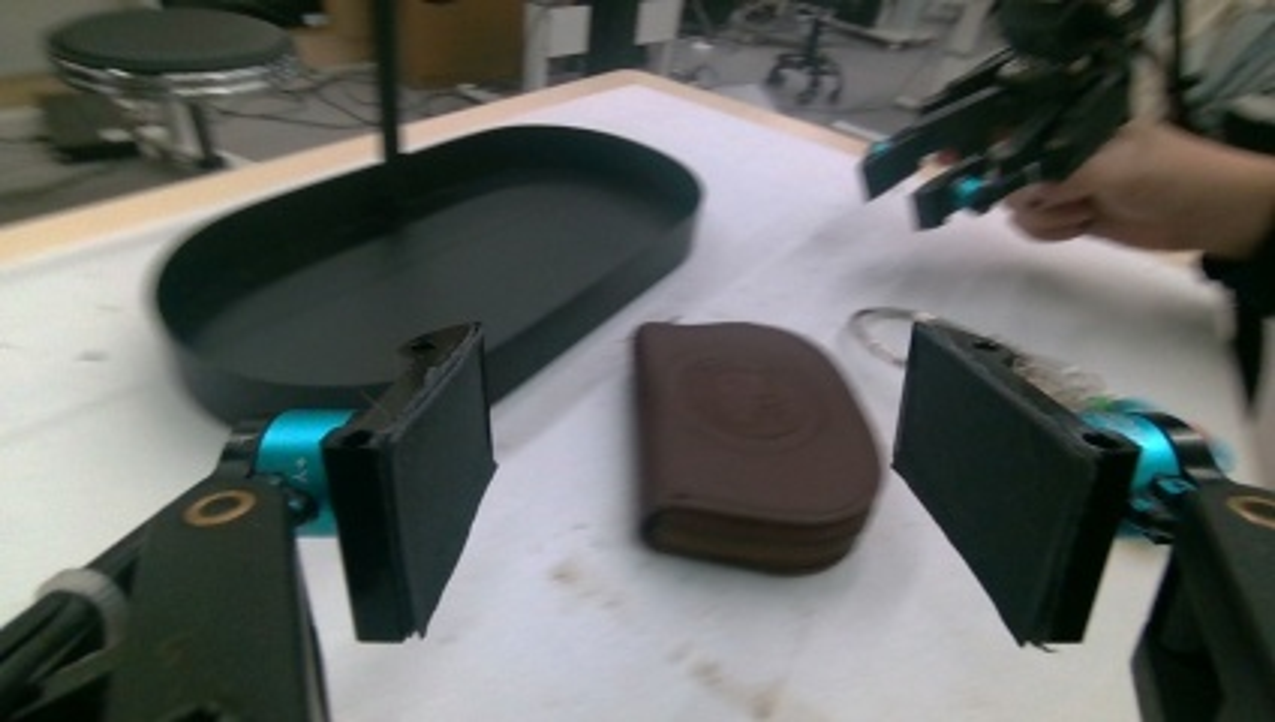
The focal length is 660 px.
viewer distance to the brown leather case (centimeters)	22.8
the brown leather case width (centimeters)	8.2
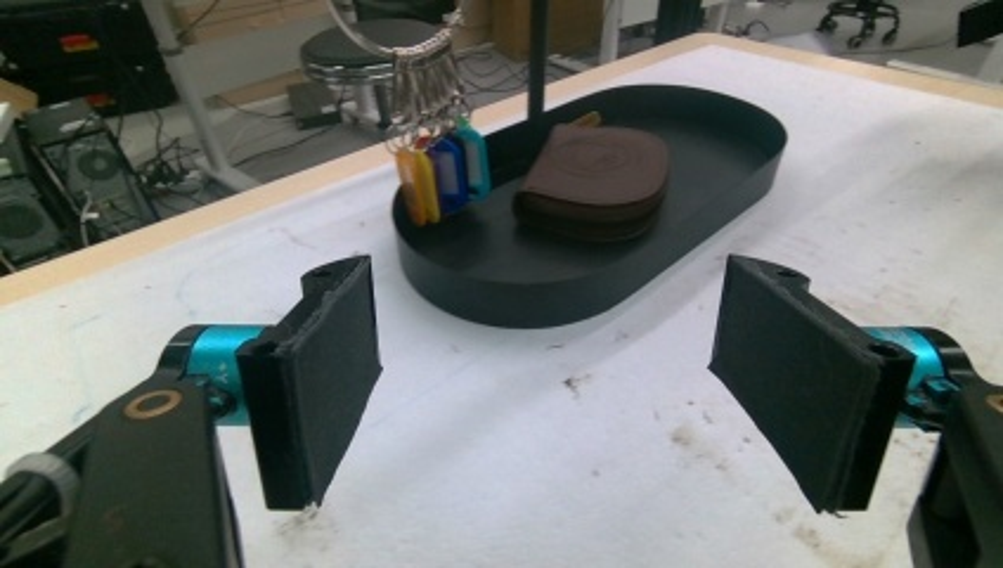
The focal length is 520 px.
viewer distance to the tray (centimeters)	23.8
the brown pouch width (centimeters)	8.6
